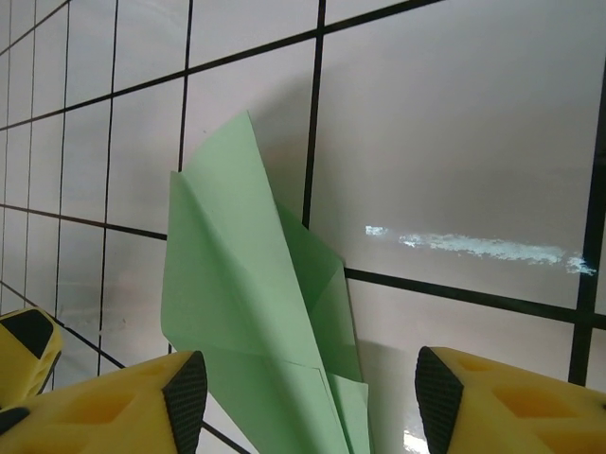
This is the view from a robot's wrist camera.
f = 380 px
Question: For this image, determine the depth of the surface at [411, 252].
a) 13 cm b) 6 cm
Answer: a) 13 cm

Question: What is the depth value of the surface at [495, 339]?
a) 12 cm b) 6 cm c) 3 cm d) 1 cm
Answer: a) 12 cm

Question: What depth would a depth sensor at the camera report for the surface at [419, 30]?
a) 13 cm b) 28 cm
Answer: a) 13 cm

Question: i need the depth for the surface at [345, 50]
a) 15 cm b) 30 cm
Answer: a) 15 cm

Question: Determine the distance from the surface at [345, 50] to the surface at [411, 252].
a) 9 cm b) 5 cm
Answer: a) 9 cm

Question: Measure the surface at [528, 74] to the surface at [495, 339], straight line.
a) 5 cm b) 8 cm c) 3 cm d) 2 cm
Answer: b) 8 cm

